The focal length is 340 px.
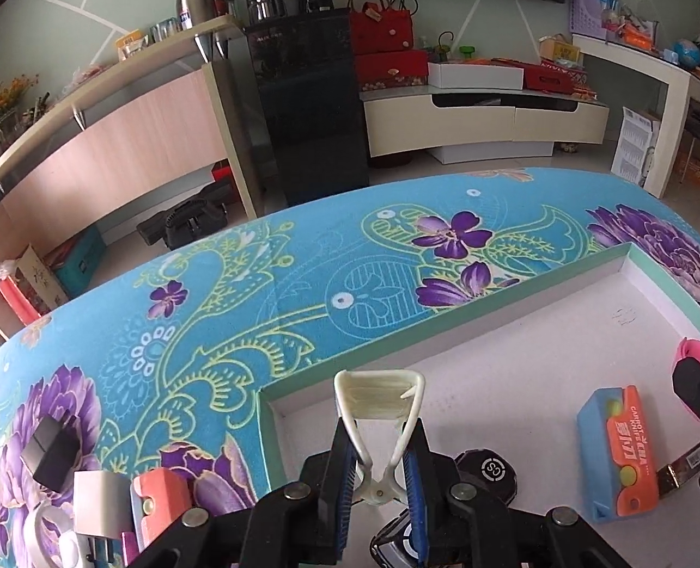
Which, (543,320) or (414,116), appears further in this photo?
(414,116)

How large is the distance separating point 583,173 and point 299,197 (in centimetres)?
99.9

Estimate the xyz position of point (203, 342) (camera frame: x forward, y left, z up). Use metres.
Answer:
(0.219, 0.105, -0.038)

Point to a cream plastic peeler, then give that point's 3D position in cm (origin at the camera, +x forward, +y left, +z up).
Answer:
(379, 410), at (11.7, -1.1, -4.7)

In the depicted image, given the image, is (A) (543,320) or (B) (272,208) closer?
(A) (543,320)

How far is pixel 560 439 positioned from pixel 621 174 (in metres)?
1.771

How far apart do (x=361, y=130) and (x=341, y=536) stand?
1.197 m

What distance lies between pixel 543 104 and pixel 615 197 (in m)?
1.255

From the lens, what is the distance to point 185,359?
21.2cm

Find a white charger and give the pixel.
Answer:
[99, 506]

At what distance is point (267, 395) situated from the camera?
15.8 cm

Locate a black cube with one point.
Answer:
(50, 454)

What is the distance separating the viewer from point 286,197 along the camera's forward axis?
3.905 feet

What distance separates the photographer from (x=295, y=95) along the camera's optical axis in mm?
958

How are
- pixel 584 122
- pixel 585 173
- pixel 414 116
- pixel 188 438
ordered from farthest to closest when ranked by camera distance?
pixel 584 122, pixel 414 116, pixel 585 173, pixel 188 438

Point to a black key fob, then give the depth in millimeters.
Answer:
[397,551], 92 millimeters

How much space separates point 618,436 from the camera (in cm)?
10.7

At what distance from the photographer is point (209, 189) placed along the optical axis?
1156mm

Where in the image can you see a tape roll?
(44, 545)

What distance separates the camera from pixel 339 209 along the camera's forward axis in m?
0.309

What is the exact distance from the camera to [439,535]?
5.8 centimetres

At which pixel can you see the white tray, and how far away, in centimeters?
(559,331), 18.1 centimeters

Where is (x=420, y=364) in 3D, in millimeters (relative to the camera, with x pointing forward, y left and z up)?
(182, -40, -45)
